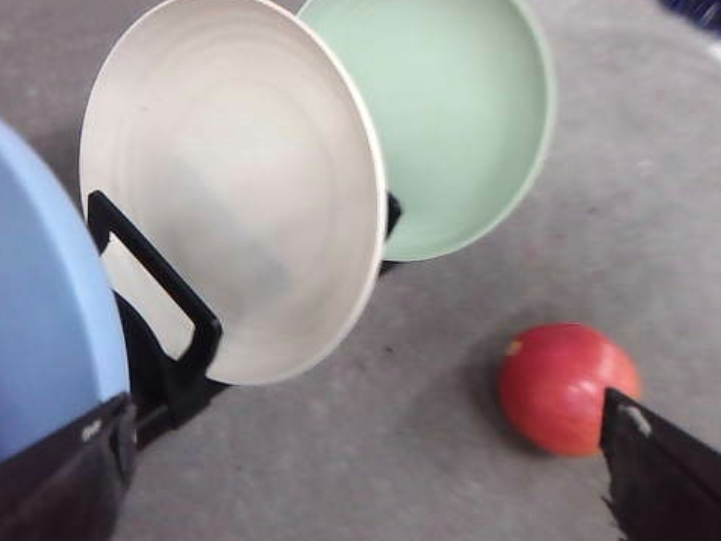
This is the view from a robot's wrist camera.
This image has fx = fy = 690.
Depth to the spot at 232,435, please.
42.4 centimeters
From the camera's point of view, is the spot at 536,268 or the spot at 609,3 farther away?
the spot at 609,3
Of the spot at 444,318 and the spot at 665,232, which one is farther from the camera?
the spot at 665,232
